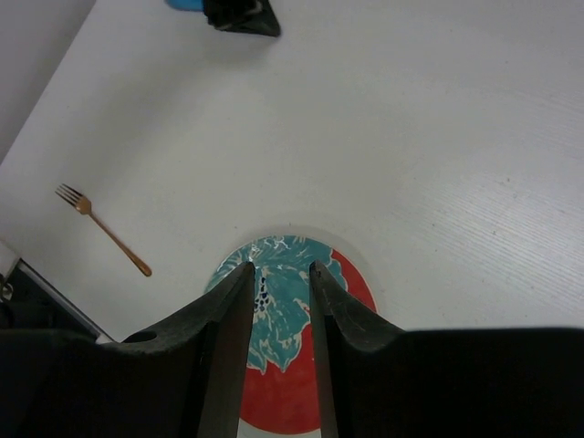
[INFO] camera-to-point at (x=234, y=316) distance: 10.3 cm.
[INFO] distance from camera to the point at (x=192, y=252): 47.4 cm.
[INFO] the point at (x=300, y=67) z distance from camera: 47.3 cm.
[INFO] the point at (x=164, y=26) distance from lens: 56.6 cm.
[INFO] the point at (x=201, y=228) depth value: 47.6 cm.
[INFO] the point at (x=167, y=352) distance from lens: 5.8 cm.
[INFO] the point at (x=341, y=192) camera depth: 42.7 cm.
